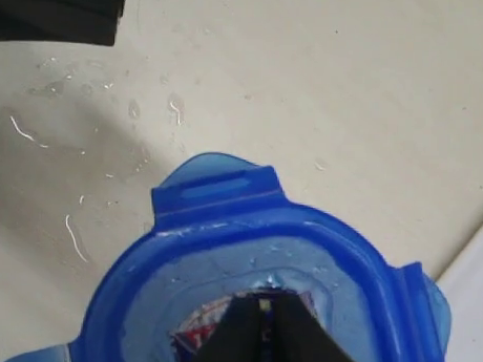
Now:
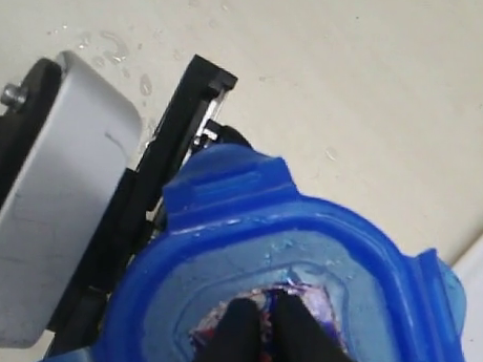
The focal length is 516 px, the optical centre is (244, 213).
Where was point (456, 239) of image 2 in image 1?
[449, 240]
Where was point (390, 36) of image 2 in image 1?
[370, 49]
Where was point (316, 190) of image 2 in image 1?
[305, 198]
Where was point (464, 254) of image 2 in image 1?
[459, 253]
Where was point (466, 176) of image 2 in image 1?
[453, 181]
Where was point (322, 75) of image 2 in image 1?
[306, 90]
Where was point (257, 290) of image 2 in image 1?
[241, 293]
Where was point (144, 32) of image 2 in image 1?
[130, 57]
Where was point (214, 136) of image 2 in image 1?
moved
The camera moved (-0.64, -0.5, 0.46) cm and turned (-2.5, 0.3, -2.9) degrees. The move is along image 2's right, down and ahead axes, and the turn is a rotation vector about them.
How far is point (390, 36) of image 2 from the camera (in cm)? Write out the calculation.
In image 1: (370, 49)
Lens distortion: small
With the camera's turn undone = (370, 49) rotated by (2.5, -0.3, 2.9) degrees = (378, 31)
Shift in x = 378 - 390 = -12 px
Pixels from centre = 378 - 244 = 134 px
Depth = (focal length * move right - pixels from centre * move ahead) / shift = (516 * (-0.64) - 134 * 0.46) / (-12) = (-330.24 - 61.64) / (-12) = -391.88 / (-12) = 32.7 cm
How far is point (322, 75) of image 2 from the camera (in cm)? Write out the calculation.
In image 1: (306, 90)
Lens distortion: small
With the camera's turn undone = (306, 90) rotated by (2.5, -0.3, 2.9) degrees = (311, 69)
Shift in x = 311 - 322 = -11 px
Pixels from centre = 311 - 244 = 67 px
Depth = (focal length * move right - pixels from centre * move ahead) / shift = (516 * (-0.64) - 67 * 0.46) / (-11) = (-330.24 - 30.82) / (-11) = -361.06 / (-11) = 32.8 cm
